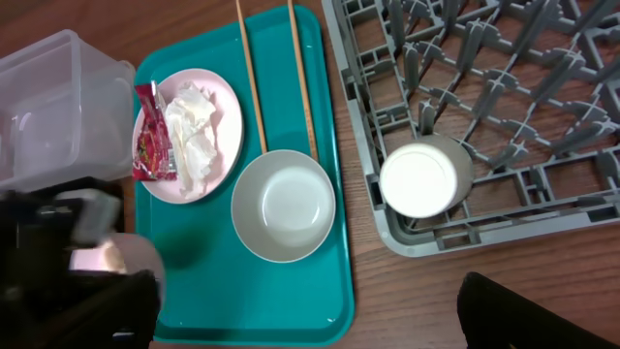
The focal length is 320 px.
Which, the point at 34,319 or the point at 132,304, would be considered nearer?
the point at 132,304

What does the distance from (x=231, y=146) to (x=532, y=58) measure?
0.344 m

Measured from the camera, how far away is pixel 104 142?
42.2cm

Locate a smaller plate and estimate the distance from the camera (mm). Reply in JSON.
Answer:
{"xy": [225, 105], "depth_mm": 421}

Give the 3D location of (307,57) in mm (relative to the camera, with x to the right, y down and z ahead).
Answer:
(1, -145, 395)

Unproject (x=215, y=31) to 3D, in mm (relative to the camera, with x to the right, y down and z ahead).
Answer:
(-128, -198, 437)

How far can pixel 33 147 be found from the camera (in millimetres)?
564

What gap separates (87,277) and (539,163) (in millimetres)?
392

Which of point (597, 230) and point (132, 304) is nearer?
point (132, 304)

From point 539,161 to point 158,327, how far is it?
0.493m

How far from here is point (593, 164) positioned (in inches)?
11.07

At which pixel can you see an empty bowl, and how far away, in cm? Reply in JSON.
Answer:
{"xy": [282, 206], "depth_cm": 37.9}

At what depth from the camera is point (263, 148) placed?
0.394 m

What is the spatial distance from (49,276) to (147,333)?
0.183 m

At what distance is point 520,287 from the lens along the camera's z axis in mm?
293

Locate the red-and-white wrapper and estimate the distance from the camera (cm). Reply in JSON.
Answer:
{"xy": [150, 136], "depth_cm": 43.9}

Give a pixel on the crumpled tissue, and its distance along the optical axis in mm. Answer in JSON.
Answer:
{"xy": [192, 131], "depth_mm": 429}

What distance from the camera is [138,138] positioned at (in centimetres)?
44.7

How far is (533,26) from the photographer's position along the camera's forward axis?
0.257 metres

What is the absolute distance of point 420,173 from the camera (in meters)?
0.230

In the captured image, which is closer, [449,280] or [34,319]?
[34,319]
